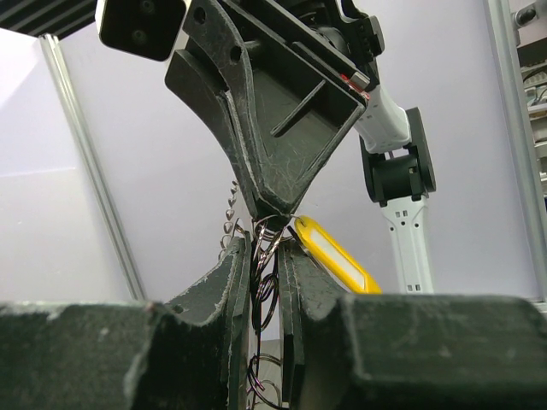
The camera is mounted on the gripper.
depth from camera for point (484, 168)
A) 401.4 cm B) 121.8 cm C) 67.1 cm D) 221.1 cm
C)
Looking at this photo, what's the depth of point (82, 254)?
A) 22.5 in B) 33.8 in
B)
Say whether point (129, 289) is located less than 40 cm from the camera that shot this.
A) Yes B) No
B)
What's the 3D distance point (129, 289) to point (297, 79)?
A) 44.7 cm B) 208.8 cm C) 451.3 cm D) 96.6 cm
D)
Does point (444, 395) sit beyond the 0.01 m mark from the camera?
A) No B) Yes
B)
